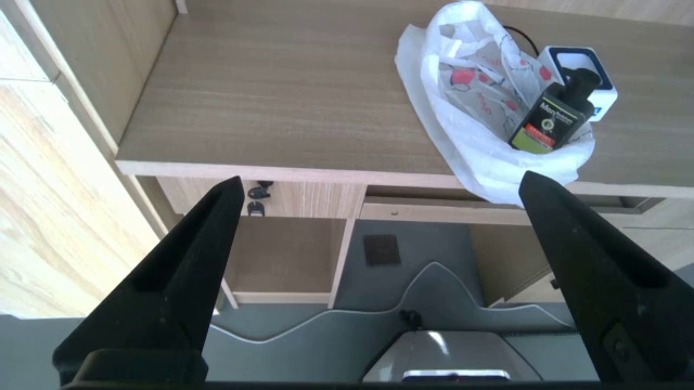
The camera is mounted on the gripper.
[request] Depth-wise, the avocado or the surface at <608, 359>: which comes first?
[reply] This photo doesn't show any avocado.
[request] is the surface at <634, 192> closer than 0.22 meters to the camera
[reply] no
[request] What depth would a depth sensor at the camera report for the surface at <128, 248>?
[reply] 0.618 meters
